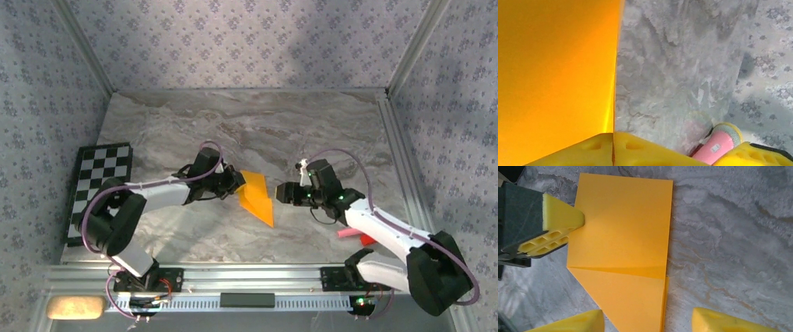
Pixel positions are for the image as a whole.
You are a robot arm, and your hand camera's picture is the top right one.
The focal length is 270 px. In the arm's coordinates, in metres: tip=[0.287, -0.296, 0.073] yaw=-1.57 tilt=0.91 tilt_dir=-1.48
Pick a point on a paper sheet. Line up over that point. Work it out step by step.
Paper sheet: at (530, 86)
Spot straight below the gripper: (518, 94)
Offset right in the image ~ 0.006 m
Offset up in the image ~ 0.002 m
Image right, in the arm's axes = (cos(yaw), sin(yaw)) = (cos(-1.57), sin(-1.57)) = (0.001, -1.000)
Image up, in the arm's axes = (-sin(yaw), cos(yaw)) = (1.000, 0.001)
Move = offset right * image right + offset up * image up = 0.006 * (0.001, -1.000) + 0.002 * (1.000, 0.001) = (0.002, -0.006) m
Target = tip + move = (0.287, -0.296) + (0.002, -0.006) = (0.289, -0.302) m
Distance to move = sqrt(0.002**2 + (-0.006)**2) = 0.006 m
Lined up before the move (within 0.02 m)? 0.006 < 0.02, so yes
